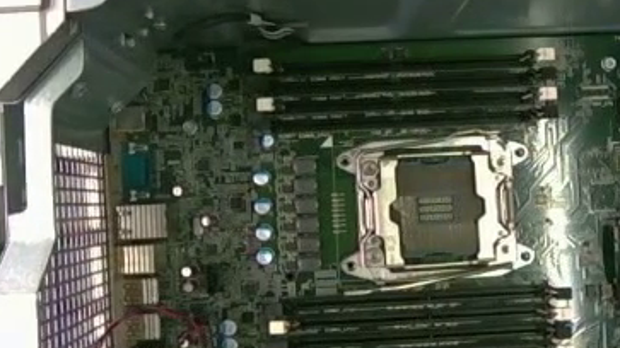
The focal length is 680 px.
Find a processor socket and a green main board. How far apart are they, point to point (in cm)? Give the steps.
Processor socket: at (434, 198), depth ≈ 35.8 cm
Green main board: at (602, 169), depth ≈ 36.3 cm
Difference in the image plane ≈ 9.3 cm
Depth difference = 36.3 - 35.8 = 0.5 cm
Total distance = √(difference in the image plane² + depth difference²) = √(9.3² + 0.5²) = 9.3 cm
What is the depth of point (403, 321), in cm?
35.8
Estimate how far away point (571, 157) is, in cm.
36.3
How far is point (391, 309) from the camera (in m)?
0.357
